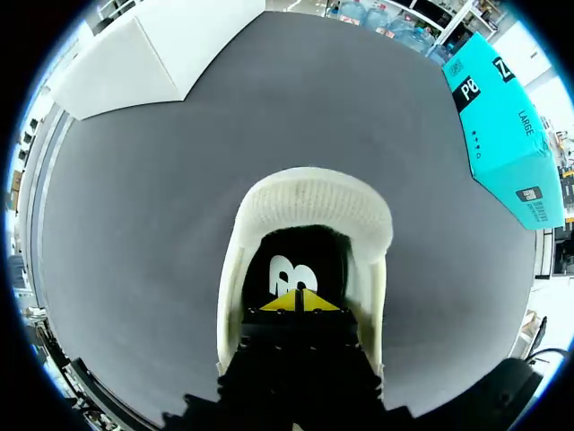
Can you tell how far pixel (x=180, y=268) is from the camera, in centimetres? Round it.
14
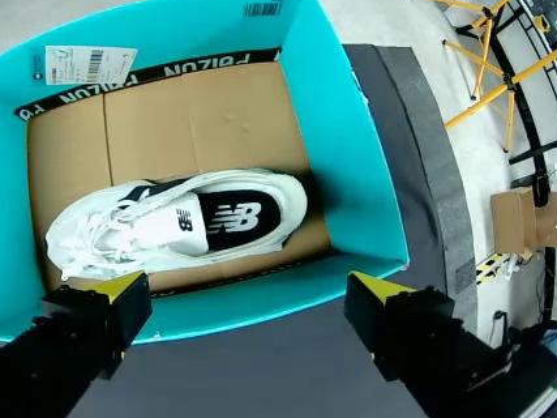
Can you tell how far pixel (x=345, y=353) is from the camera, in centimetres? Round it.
35
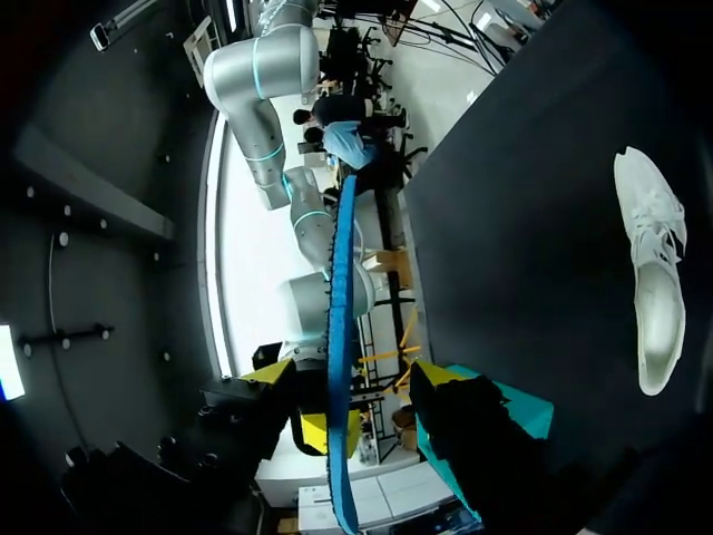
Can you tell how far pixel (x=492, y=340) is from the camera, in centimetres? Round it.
50
